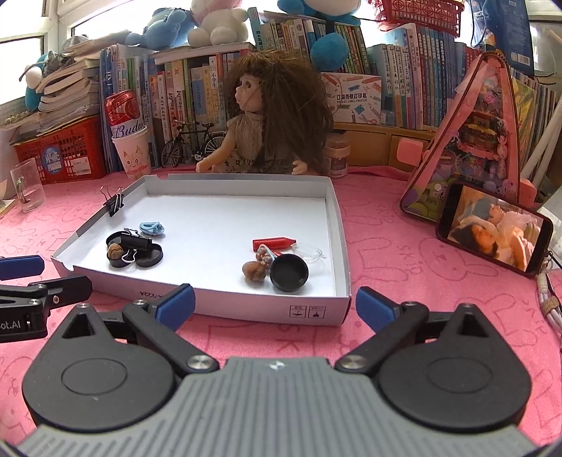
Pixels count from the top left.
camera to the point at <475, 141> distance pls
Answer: Looks like 0.256 metres.
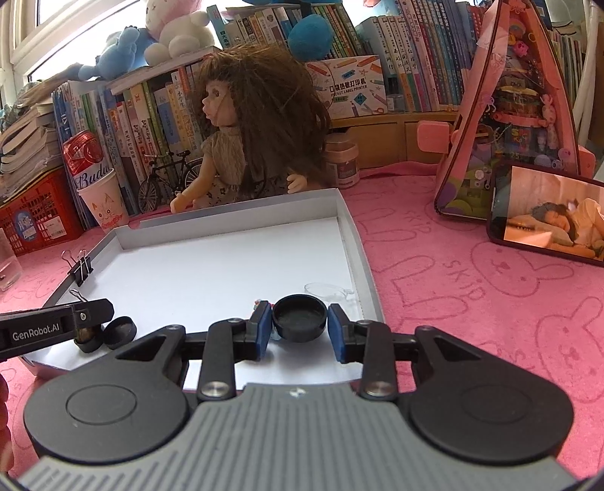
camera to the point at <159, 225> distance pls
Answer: Looks like 0.327 metres.
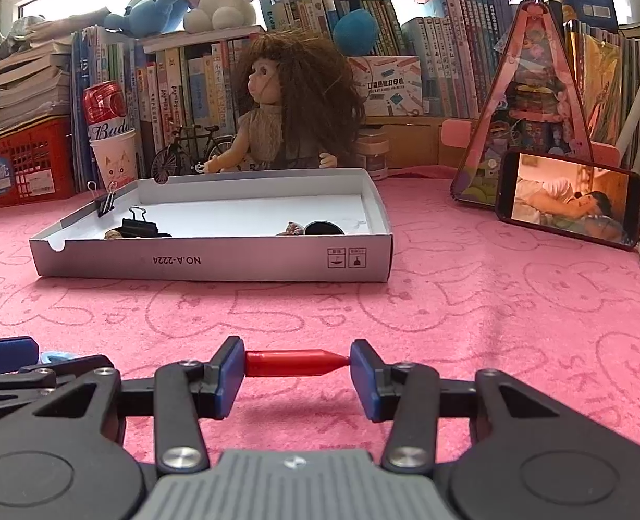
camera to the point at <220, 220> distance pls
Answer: Looks like 0.406 metres.
